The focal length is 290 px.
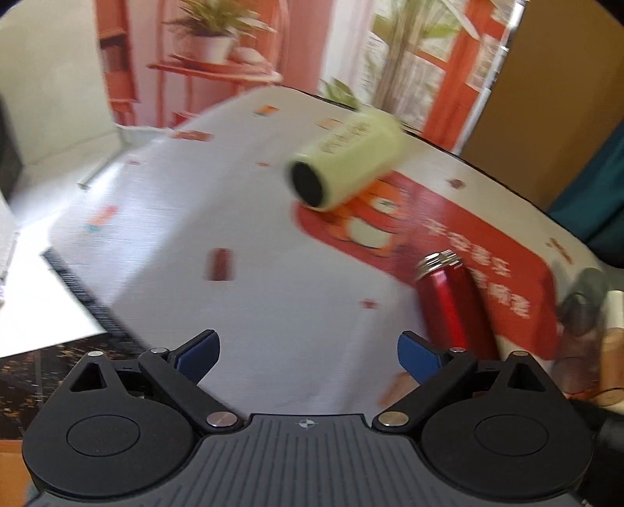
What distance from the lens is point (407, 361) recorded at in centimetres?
12.7

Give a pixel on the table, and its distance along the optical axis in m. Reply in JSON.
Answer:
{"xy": [234, 203], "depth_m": 0.308}

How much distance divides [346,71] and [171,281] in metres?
0.63

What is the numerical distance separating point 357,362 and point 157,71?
98.5 cm

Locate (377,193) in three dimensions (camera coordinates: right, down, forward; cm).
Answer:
(8.6, -9.1, 35.6)

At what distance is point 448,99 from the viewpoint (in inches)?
21.72

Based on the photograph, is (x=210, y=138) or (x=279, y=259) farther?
(x=210, y=138)

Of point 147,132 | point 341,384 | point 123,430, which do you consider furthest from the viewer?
point 147,132

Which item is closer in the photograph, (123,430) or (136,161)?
(123,430)

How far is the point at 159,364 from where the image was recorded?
3.28 inches

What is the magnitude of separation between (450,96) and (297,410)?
2.289 feet

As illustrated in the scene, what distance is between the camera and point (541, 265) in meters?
0.34

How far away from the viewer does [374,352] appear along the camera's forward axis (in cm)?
23.6

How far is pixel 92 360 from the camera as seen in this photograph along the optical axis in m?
0.08

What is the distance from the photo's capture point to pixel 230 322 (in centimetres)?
23.3

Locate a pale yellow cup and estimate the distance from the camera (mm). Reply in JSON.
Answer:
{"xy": [347, 160], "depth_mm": 278}

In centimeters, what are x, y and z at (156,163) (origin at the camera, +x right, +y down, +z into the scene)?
(-20.2, -13.4, 33.2)

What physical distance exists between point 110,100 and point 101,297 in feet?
3.42

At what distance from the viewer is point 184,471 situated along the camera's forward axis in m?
0.04
